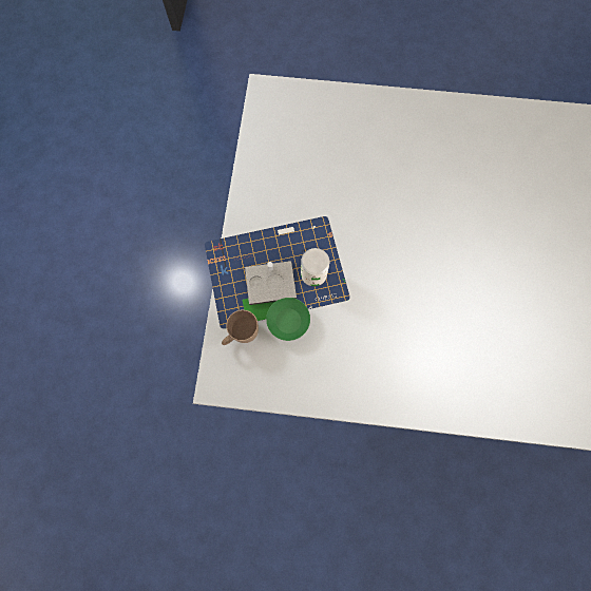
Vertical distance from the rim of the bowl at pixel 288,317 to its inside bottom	2.8 centimeters
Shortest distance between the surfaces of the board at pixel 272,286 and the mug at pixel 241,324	3.3 centimeters
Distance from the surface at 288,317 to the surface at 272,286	9.7 centimeters
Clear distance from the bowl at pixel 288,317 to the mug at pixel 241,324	2.2 centimeters
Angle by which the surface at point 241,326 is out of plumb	89°
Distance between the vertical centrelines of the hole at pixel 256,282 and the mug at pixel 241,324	13.5 centimeters
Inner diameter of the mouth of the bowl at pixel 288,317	11.7 centimeters
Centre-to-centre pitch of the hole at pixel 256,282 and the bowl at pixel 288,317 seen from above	14.0 centimeters
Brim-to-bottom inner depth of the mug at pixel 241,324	6.4 centimeters
